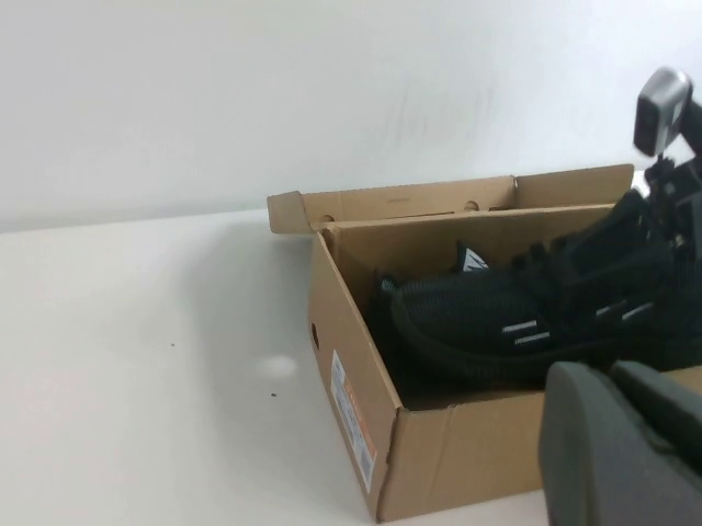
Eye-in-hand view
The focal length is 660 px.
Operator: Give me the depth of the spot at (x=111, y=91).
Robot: The depth is 65.7 cm.
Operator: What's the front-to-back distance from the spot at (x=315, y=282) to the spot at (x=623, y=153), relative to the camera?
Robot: The spot at (x=623, y=153) is farther by 38.8 cm.
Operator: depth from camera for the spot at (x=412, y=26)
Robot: 71.7 cm from the camera.
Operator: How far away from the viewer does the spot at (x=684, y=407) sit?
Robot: Estimated at 9.3 cm.
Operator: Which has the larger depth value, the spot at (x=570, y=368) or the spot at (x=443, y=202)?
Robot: The spot at (x=443, y=202) lies farther out.
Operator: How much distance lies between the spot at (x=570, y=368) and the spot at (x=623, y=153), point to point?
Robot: Just about 94.4 cm.
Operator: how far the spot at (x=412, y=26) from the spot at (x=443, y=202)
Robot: They're about 20.0 cm apart.
